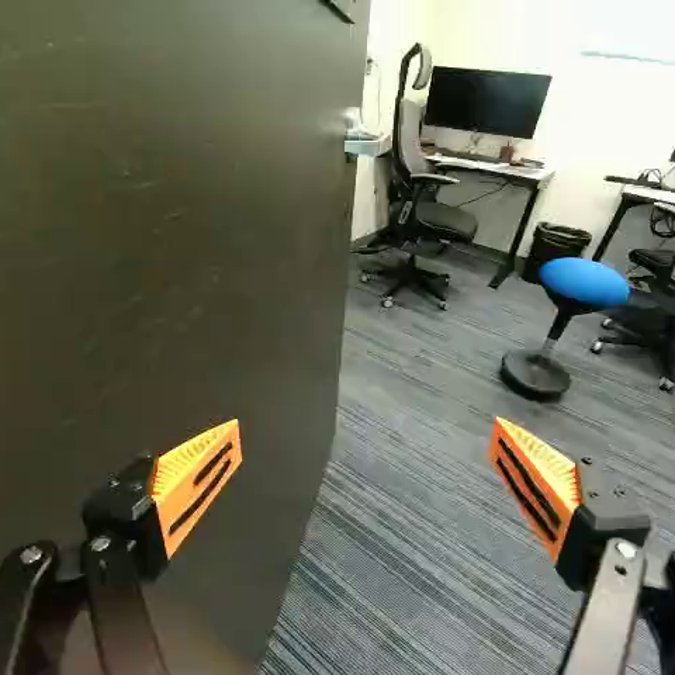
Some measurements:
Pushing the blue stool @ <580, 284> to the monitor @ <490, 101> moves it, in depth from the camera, farther
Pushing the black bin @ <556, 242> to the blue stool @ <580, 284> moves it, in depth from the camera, closer
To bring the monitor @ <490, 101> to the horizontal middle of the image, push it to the left.
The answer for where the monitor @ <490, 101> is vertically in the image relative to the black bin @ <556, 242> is up.
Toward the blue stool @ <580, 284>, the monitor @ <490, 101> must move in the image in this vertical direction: down.
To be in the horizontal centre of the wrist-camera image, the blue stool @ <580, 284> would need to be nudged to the left.
